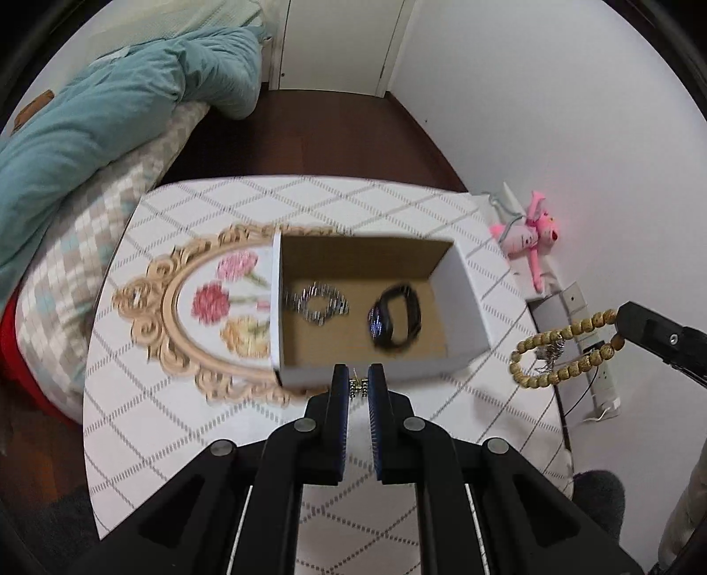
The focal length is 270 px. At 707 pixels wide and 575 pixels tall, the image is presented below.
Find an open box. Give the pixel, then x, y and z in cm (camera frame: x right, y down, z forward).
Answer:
(464, 283), at (10.4, -1.6, 24.6)

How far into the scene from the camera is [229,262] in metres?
0.277

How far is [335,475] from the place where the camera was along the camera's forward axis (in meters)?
0.063

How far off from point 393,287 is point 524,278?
66.5 centimetres

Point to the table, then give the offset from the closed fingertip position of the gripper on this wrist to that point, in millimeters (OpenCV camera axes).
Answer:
(185,424), offset (-151, 76, 57)

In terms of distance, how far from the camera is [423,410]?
241 mm

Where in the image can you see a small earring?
[358, 385]

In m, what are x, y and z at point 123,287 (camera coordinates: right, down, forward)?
(-0.272, -0.015, 0.229)

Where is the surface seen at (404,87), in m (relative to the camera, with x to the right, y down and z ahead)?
(0.346, -1.543, 1.502)

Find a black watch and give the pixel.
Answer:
(394, 318)

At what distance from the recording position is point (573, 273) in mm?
635

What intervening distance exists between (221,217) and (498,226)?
2.558ft

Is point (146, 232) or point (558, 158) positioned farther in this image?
point (558, 158)

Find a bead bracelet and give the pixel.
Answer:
(557, 349)

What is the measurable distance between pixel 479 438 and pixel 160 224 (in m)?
0.460

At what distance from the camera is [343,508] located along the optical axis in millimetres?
183

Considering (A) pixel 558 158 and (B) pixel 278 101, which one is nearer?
(A) pixel 558 158

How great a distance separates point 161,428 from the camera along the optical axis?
17.8cm

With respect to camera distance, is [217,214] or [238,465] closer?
[238,465]

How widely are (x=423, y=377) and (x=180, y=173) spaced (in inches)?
50.21

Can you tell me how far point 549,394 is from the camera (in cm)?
27.5

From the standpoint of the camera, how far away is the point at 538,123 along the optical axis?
2.055ft

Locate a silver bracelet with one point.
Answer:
(315, 302)
